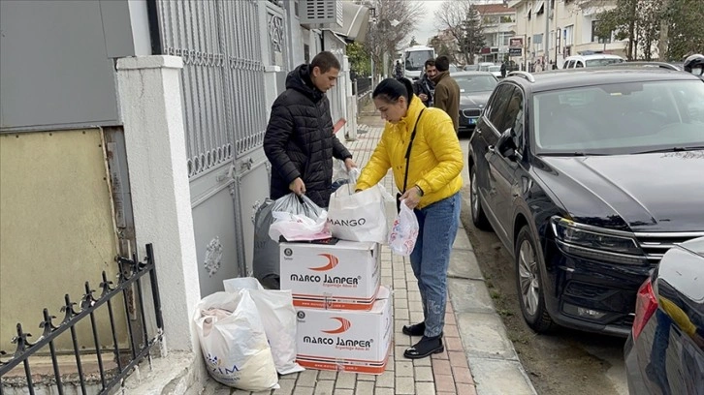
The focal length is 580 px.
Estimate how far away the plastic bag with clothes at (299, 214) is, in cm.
359.8
